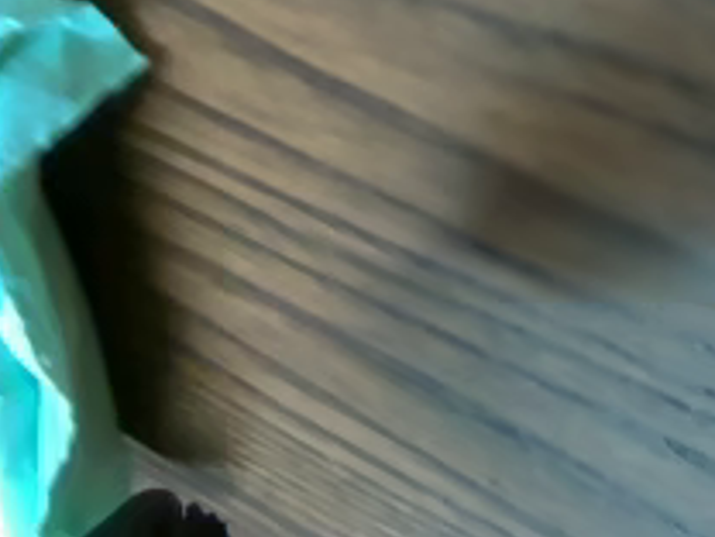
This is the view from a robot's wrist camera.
Of point column 596, row 321 and point column 70, row 297, the camera is farther from point column 70, row 297.
In this image, the depth of point column 53, row 418 is roughly 13.0 cm.
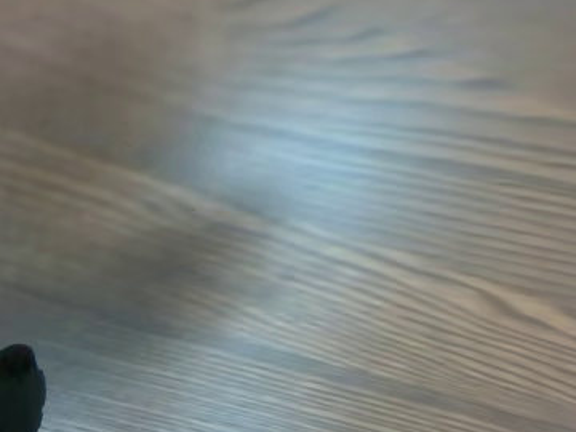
In this image, the depth of point column 343, row 386 is roughly 30.5 cm.
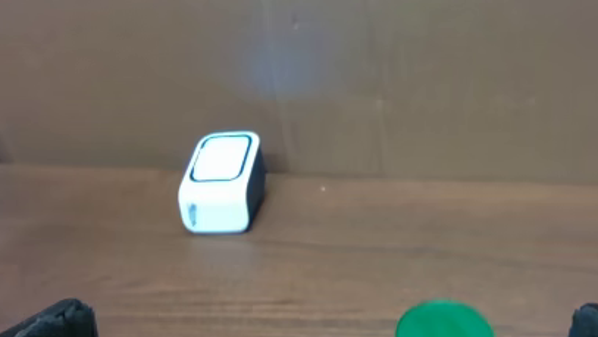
In this image, the depth of point column 297, row 245 is roughly 56.9 cm.
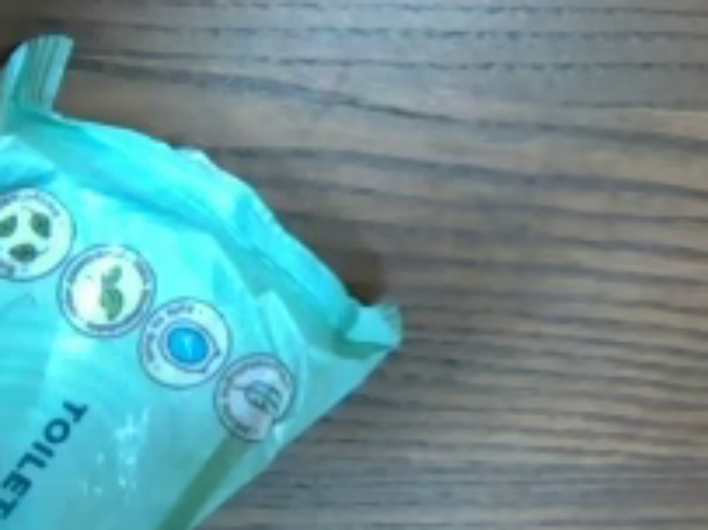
In this image, the depth of point column 186, row 200 is roughly 19.0 cm.
